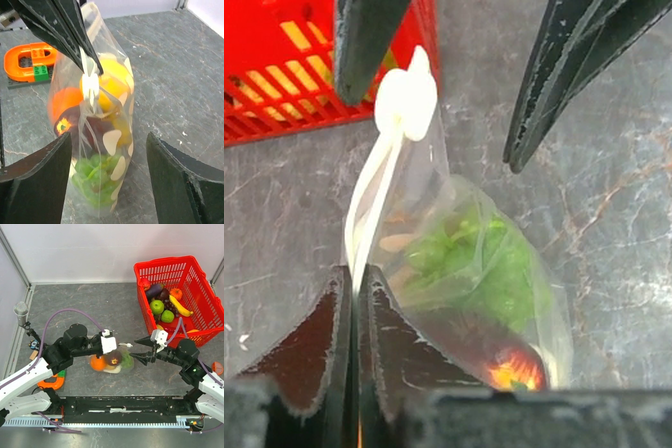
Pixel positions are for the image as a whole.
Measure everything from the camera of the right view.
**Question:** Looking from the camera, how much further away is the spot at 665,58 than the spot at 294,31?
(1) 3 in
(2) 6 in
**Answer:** 1

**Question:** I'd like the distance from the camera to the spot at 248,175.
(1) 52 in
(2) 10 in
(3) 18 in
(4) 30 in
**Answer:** 3

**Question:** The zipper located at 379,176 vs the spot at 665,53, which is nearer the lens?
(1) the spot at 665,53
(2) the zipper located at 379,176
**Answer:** 2

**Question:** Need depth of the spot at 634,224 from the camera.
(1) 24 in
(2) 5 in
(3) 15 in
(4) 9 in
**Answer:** 3

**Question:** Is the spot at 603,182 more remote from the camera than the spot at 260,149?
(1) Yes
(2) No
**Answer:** 2

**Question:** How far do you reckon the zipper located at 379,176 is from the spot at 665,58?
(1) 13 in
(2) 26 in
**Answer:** 1

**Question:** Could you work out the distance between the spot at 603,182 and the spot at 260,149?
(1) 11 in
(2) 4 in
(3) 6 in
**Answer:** 1

